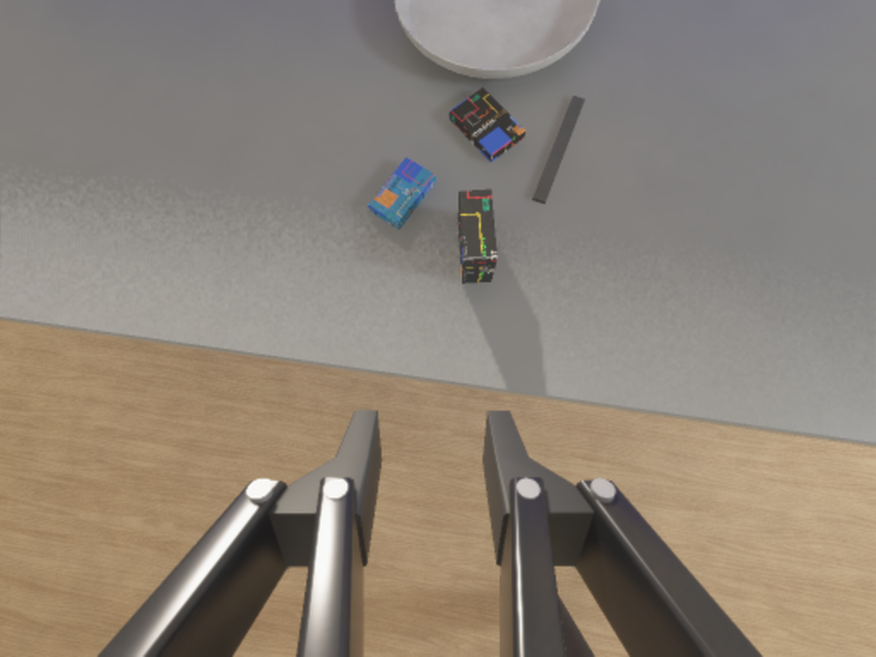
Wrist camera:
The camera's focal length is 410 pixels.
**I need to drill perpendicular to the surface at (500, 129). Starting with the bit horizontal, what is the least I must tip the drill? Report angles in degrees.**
90°

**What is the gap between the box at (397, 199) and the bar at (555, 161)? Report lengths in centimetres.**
9.6 centimetres

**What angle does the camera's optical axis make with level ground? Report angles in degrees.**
77°

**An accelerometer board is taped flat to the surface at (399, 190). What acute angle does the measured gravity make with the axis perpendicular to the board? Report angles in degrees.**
0°

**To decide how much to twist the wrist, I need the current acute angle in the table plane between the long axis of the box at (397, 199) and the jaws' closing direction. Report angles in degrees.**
55°

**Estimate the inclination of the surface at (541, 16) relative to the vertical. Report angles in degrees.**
90°

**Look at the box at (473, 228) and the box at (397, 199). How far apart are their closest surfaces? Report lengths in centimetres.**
4.3 centimetres

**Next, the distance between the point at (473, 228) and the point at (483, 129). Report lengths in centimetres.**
13.6 centimetres

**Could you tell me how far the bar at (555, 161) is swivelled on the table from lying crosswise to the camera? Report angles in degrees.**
68°

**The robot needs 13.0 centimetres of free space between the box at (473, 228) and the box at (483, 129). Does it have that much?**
No

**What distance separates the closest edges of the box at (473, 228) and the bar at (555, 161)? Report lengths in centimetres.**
5.0 centimetres

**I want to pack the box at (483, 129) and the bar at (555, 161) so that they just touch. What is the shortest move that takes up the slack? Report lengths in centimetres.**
3.0 centimetres

